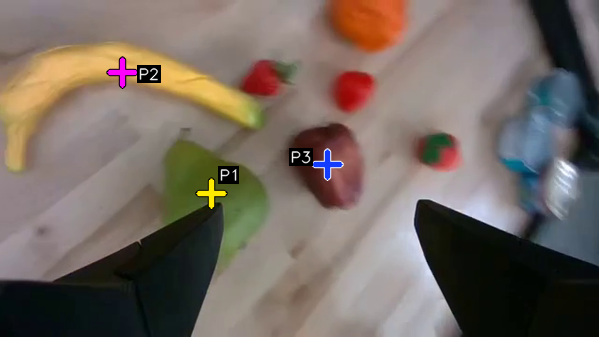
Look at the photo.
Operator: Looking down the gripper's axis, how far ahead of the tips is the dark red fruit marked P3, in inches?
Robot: Close to 5.4 inches.
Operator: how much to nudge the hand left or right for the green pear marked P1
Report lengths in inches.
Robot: Roughly 2.7 inches left.
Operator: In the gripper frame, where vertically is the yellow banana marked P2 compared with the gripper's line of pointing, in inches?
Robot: Shift 1.7 inches up to line up.
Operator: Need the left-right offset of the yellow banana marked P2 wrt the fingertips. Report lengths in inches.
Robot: It's 5.1 inches left.
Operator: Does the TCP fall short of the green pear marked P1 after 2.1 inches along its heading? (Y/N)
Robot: Y
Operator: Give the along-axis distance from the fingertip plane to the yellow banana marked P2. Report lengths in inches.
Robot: Something like 4.7 inches.
